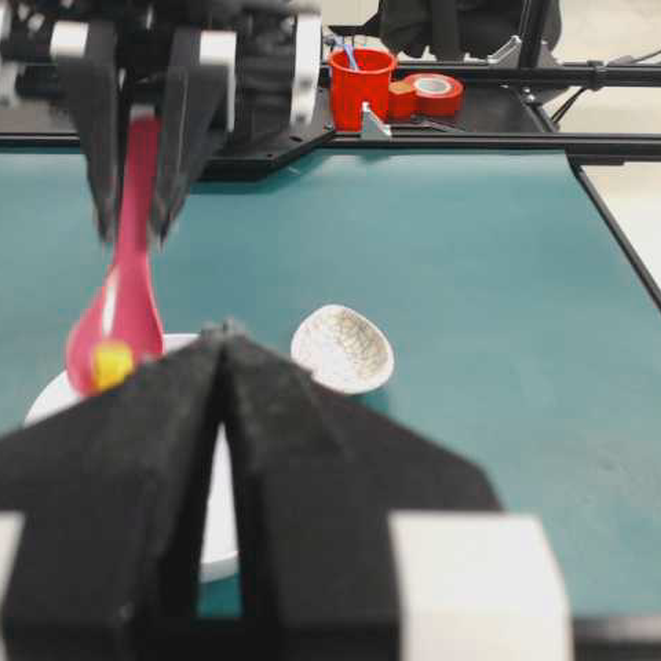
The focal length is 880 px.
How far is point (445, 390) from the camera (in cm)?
53.5
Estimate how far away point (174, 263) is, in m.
0.637
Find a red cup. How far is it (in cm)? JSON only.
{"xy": [361, 81], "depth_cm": 79.1}
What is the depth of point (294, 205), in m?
0.703
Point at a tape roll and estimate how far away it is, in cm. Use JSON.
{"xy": [427, 94], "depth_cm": 83.4}
